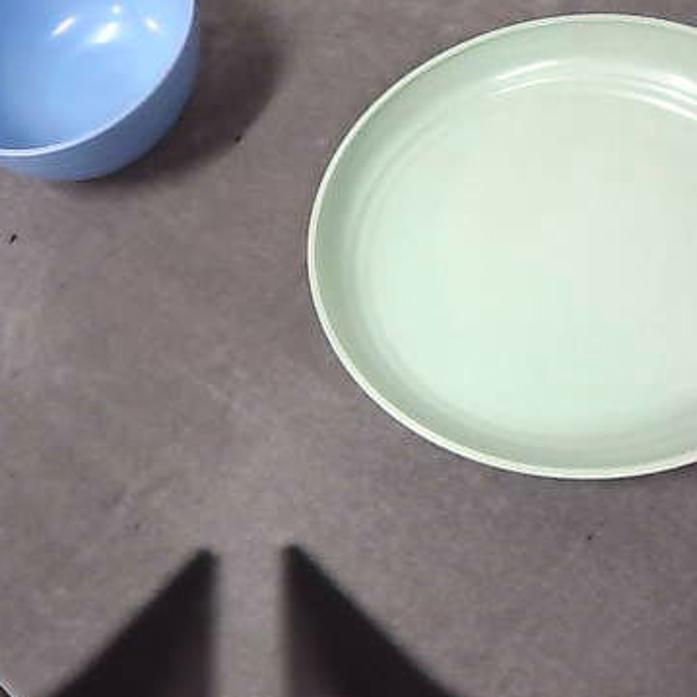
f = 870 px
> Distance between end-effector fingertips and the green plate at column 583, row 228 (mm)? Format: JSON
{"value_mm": 281}
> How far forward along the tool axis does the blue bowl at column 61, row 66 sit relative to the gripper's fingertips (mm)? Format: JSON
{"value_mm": 387}
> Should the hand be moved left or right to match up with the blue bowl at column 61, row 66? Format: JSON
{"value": "left"}
